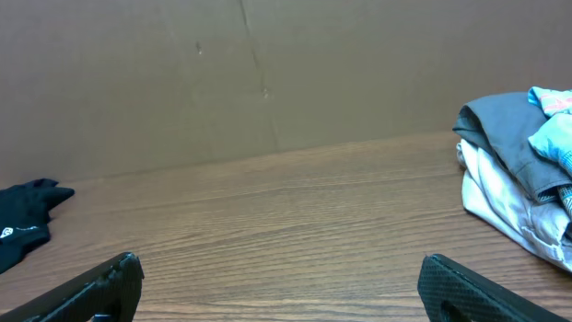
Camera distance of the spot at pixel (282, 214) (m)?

0.442 meters

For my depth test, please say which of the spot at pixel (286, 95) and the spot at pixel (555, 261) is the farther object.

the spot at pixel (286, 95)

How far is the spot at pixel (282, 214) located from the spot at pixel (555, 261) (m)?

0.299 meters

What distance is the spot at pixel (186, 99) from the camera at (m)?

0.605 meters

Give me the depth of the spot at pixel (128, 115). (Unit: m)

0.633 meters

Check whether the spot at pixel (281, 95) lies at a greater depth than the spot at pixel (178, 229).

yes

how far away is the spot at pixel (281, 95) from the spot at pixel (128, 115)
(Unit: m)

0.334 meters

